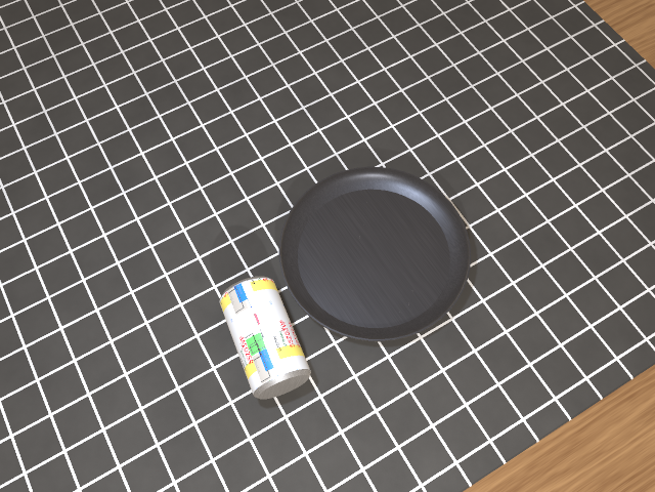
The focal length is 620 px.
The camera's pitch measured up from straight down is 25 degrees.
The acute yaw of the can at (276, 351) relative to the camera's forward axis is 22 degrees.
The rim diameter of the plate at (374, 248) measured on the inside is 22.6 cm.
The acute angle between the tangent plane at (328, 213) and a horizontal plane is 0 degrees.
